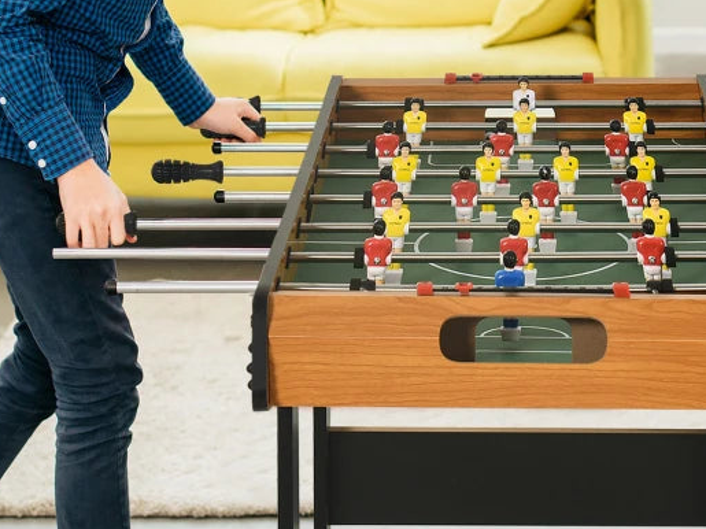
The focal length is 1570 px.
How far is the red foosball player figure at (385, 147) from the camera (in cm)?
221.3
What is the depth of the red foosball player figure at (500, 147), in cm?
224.4
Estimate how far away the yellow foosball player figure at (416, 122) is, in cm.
234.4
